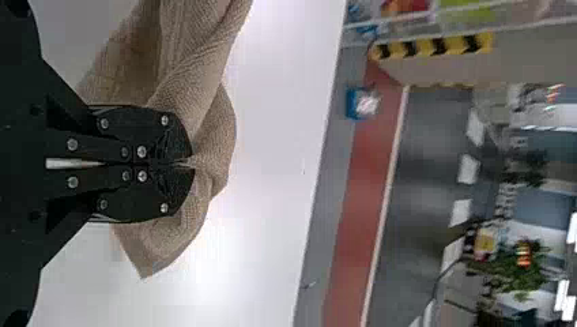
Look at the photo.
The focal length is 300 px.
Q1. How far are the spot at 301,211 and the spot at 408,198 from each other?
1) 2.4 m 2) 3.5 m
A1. 2)

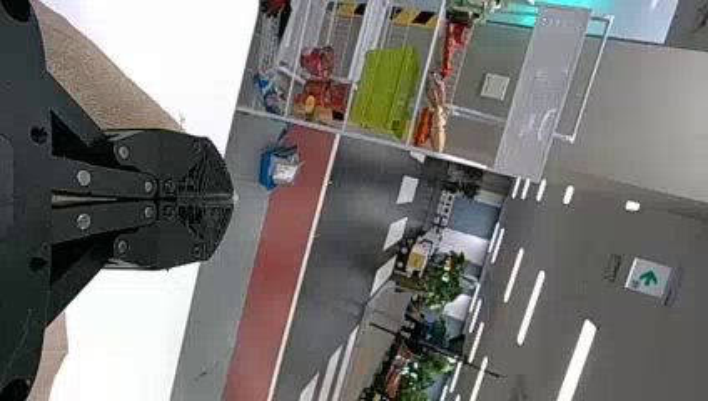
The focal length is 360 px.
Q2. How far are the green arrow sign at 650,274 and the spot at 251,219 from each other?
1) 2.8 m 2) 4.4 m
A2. 1)

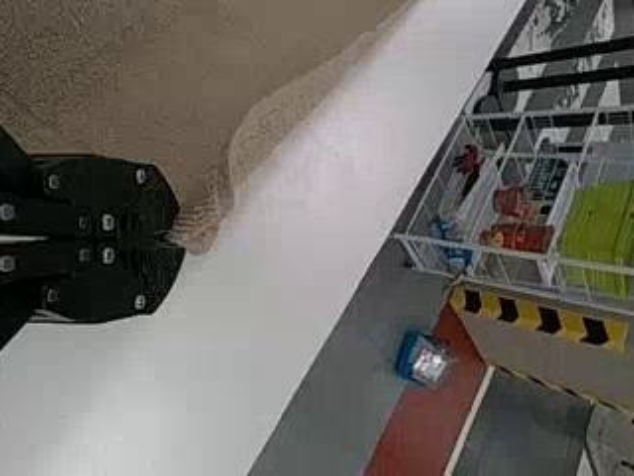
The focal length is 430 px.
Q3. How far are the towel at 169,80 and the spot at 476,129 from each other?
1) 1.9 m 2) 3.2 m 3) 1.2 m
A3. 1)

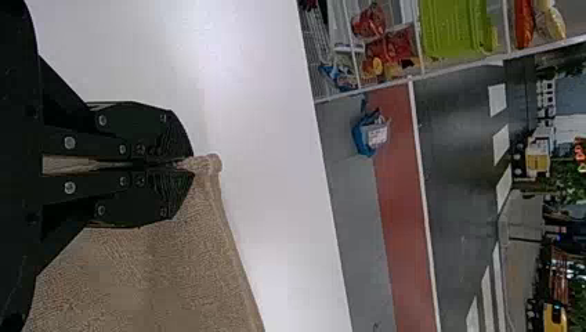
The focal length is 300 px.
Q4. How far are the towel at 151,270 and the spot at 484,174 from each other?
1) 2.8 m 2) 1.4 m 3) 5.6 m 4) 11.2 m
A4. 3)

